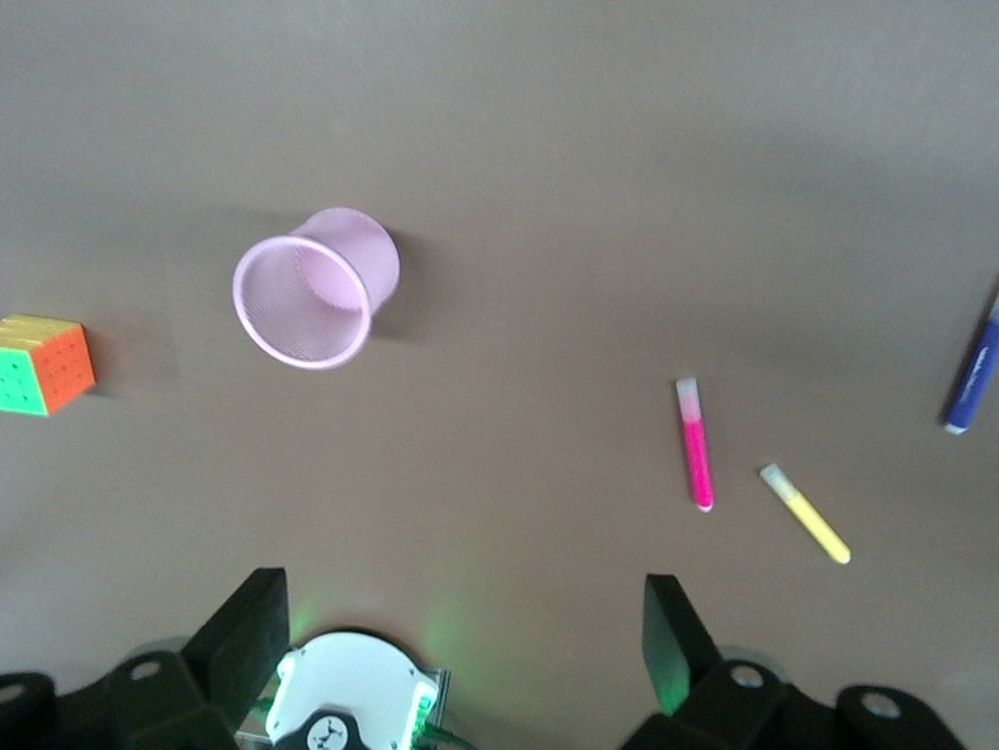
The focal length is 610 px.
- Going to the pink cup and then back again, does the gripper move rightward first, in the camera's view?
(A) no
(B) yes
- (A) no
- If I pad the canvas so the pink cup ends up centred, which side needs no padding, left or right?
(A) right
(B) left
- (A) right
